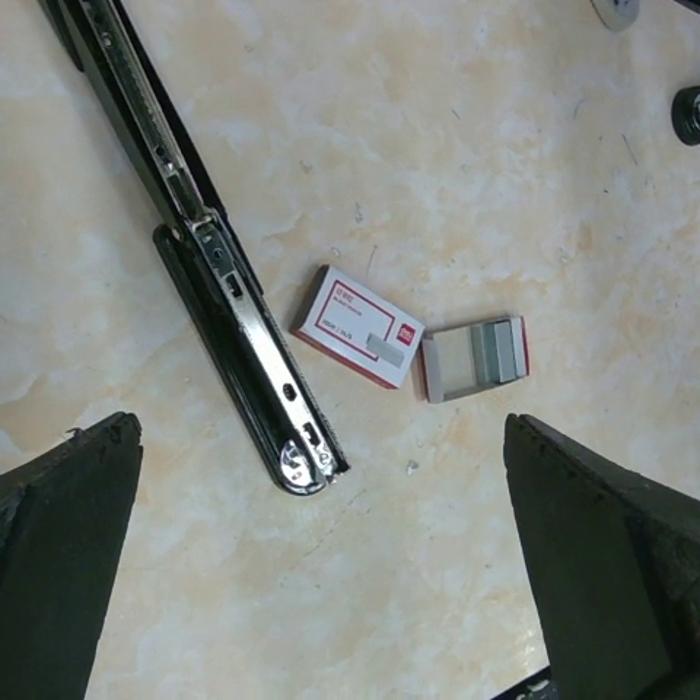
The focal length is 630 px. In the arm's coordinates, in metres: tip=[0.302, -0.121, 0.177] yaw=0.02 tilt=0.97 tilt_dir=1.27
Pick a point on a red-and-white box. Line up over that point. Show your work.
Red-and-white box: pixel (350, 324)
Going straight down, the gripper lands at: (175, 399)
Error right in the image ≈ 0.088 m
Error up in the image ≈ 0.037 m
Image right, in the arm's axes = (cos(yaw), sin(yaw)) = (cos(0.02), sin(0.02)) = (1.000, 0.020)
Image up, in the arm's axes = (-sin(yaw), cos(yaw)) = (-0.020, 1.000)
Move = error right × image right + error up × image up = 0.088 × (1.000, 0.020) + 0.037 × (-0.020, 1.000) = (0.087, 0.039) m
Target = tip + move = (0.302, -0.121) + (0.087, 0.039) = (0.389, -0.082) m
Distance to move = √(0.087² + 0.039²) = 0.095 m
Lined up already (within 0.02 m)? 0.095 ≥ 0.02, so no
